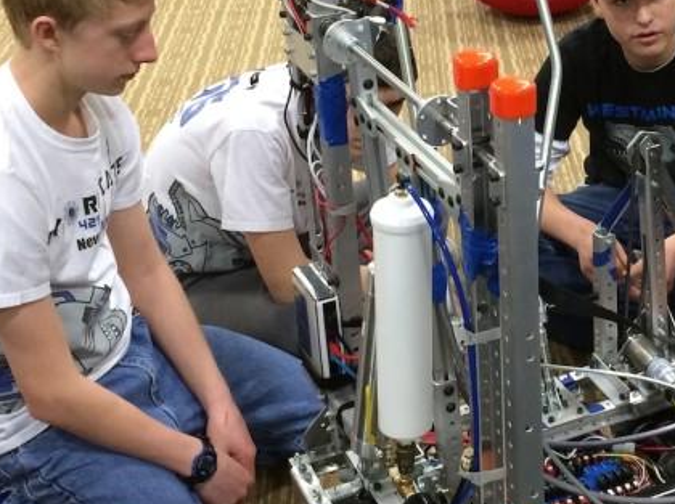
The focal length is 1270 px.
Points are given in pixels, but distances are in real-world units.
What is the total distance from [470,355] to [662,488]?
2.15 ft

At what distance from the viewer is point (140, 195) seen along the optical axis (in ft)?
7.55

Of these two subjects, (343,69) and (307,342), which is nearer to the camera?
(343,69)

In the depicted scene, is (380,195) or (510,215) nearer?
(510,215)

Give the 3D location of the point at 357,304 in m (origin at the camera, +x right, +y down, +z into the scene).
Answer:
(0.03, 0.08, 2.06)

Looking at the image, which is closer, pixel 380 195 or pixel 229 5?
pixel 380 195

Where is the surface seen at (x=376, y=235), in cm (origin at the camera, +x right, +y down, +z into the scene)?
(5, -2, 155)

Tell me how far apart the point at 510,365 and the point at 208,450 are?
84 centimetres

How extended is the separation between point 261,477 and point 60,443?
48 centimetres

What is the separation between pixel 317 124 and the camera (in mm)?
1939

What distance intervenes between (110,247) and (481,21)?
8.09ft

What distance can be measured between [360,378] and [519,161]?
70cm

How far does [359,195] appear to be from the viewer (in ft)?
6.46

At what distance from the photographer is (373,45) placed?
5.90ft

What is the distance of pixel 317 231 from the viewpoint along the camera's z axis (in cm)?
216

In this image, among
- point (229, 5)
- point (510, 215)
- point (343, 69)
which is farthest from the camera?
point (229, 5)

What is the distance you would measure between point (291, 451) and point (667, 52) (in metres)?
1.08

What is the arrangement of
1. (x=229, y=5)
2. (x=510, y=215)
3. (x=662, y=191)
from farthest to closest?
(x=229, y=5) > (x=662, y=191) > (x=510, y=215)

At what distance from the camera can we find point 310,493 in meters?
2.14

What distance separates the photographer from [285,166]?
237cm

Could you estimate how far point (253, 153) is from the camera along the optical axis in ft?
7.73

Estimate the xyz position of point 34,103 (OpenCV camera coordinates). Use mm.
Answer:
(-451, -226, 1990)

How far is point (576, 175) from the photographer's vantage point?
3.39m
